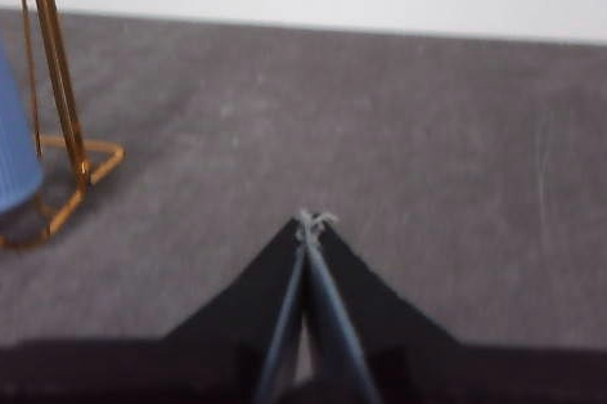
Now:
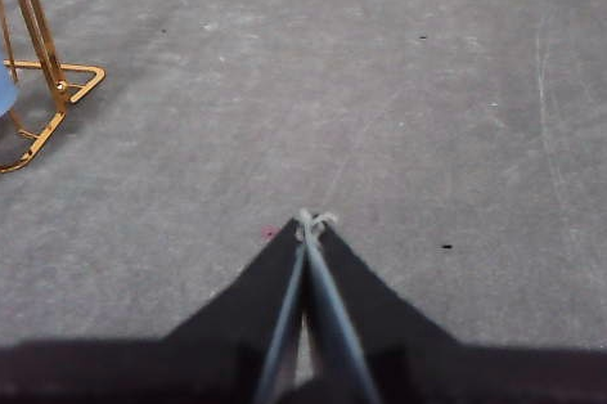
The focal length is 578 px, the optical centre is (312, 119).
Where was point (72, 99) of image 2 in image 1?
[92, 179]
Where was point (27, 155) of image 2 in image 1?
[46, 232]
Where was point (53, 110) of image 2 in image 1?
[73, 188]
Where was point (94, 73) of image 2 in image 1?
[114, 153]
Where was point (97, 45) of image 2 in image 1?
[117, 125]
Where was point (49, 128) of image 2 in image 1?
[68, 206]
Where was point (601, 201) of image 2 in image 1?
[598, 306]
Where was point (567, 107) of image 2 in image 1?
[566, 208]
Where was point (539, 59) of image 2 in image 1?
[539, 158]
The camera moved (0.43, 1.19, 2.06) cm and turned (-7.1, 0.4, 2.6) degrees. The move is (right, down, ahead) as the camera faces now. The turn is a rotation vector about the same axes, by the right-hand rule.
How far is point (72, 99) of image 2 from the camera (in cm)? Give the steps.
Same point in image 1: (92, 179)
Lens distortion: small
Corrected for the turn = (92, 179) rotated by (7.1, -0.4, -2.6) degrees = (90, 117)
Shift in x = 90 − 72 = 18 px
Pixels from centre = 90 − 312 = -222 px
Depth = (focal length × move right − pixels from centre × move ahead) / shift = (578 × 0.43 − (-222) × 2.06) / 18 = (248.54 − (-457.32)) / 18 = 705.86 / 18 = 39.2 cm
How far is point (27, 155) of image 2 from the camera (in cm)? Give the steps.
Same point in image 1: (46, 232)
Lens distortion: small
Corrected for the turn = (46, 232) rotated by (7.1, -0.4, -2.6) degrees = (50, 171)
Shift in x = 50 − 27 = 23 px
Pixels from centre = 50 − 312 = -262 px
Depth = (focal length × move right − pixels from centre × move ahead) / shift = (578 × 0.43 − (-262) × 2.06) / 23 = (248.54 − (-539.72)) / 23 = 788.26 / 23 = 34.3 cm
